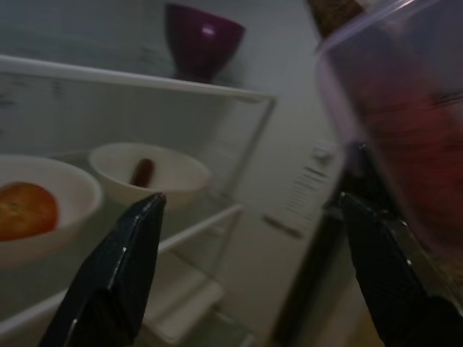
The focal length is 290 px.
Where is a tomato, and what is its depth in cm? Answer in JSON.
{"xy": [27, 205], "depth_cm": 24.7}
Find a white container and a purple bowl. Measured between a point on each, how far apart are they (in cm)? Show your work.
White container: at (171, 175), depth ≈ 45.2 cm
Purple bowl: at (203, 40), depth ≈ 35.7 cm
Difference in the image plane ≈ 17.9 cm
Depth difference = 45.2 − 35.7 = 9.5 cm
Straight-line distance = √(difference in the image plane² + depth difference²) = √(17.9² + 9.5²) = 20.3 cm
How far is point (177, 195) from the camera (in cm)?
35.7
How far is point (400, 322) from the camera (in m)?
0.069
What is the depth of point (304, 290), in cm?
45.1
